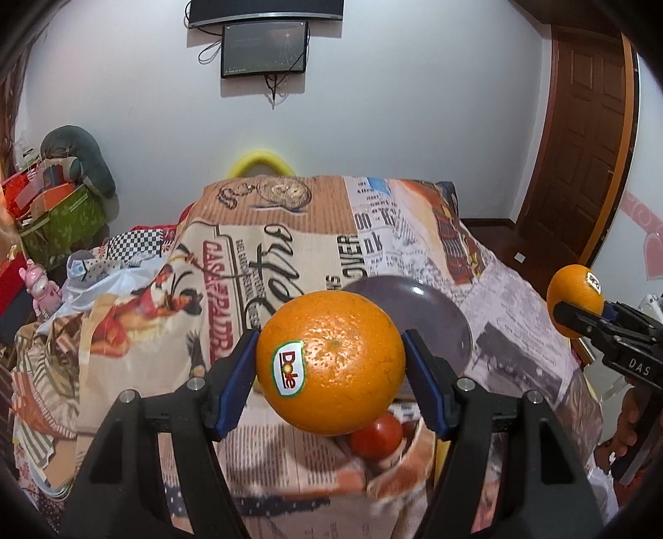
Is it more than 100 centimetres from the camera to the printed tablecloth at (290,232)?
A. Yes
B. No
B. No

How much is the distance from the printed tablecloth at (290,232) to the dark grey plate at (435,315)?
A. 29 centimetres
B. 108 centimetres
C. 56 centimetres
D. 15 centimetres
A. 29 centimetres

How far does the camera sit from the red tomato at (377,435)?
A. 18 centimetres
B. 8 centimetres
A. 18 centimetres

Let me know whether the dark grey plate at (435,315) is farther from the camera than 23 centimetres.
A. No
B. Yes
B. Yes

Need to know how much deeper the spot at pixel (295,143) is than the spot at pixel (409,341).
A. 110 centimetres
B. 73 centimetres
A. 110 centimetres

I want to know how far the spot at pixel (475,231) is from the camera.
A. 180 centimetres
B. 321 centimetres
A. 180 centimetres

